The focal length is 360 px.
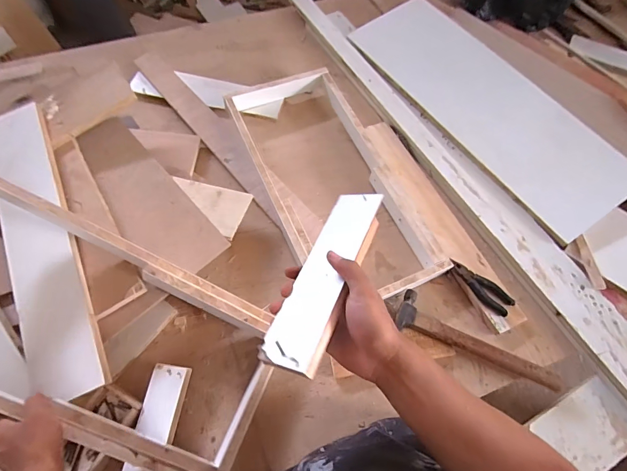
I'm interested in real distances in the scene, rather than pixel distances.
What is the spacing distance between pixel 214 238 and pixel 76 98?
43.3 cm

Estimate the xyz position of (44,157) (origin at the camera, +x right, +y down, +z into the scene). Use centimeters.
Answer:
(-52.2, -15.1, 70.5)

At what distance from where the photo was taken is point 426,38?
100.7 centimetres

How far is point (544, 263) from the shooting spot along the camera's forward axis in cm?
74.5

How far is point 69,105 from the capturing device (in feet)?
2.500

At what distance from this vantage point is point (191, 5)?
200.1cm

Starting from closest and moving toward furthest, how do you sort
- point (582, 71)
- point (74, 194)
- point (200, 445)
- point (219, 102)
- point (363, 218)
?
point (363, 218)
point (200, 445)
point (74, 194)
point (219, 102)
point (582, 71)

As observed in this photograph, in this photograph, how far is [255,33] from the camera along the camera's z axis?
1050 millimetres

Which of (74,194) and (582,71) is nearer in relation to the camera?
(74,194)

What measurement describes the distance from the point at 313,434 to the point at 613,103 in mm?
1065

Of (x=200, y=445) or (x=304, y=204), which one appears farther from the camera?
(x=304, y=204)

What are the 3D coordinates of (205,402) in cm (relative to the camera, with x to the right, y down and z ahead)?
(-19.1, 29.6, 64.4)

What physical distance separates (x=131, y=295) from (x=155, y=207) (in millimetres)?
180

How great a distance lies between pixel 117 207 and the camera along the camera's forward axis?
704mm

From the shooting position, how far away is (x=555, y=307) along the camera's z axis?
70.0 cm

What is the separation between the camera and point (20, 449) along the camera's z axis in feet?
1.434

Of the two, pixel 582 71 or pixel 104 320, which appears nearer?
pixel 104 320

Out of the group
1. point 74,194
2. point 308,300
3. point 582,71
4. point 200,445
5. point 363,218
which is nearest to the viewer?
point 308,300

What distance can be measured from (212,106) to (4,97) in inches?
20.27

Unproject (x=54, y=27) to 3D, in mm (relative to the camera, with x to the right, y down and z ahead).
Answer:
(-1376, -1103, 1927)

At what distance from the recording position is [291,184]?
854 millimetres

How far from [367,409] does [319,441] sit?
0.328 feet

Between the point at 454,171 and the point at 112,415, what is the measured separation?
834 millimetres
